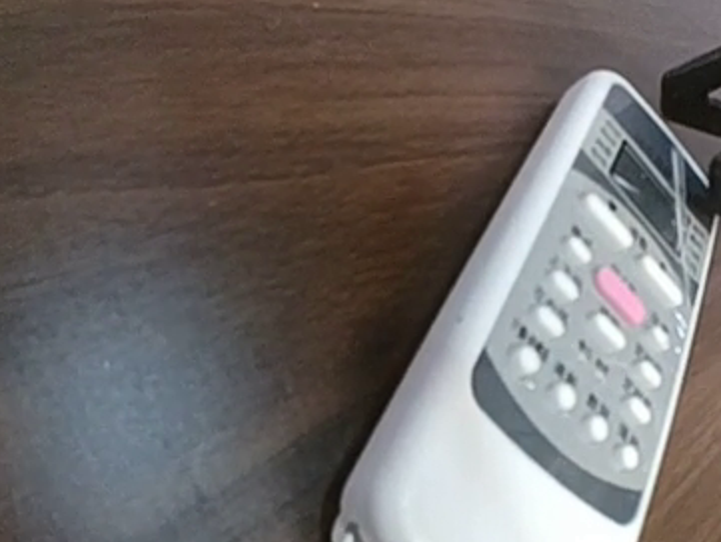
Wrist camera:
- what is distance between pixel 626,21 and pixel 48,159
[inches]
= 7.4
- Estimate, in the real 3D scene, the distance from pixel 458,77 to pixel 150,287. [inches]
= 3.4
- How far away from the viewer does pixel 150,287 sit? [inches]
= 3.9
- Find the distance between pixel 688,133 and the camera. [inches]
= 7.9
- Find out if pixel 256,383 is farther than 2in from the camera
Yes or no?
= Yes.
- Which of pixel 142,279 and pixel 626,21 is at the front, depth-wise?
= pixel 142,279
